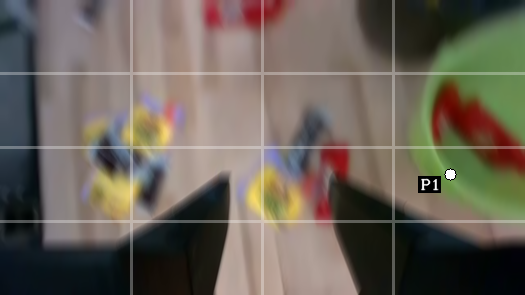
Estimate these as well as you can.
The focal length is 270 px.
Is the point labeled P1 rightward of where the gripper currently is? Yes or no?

yes

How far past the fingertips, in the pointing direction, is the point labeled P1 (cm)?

7.7

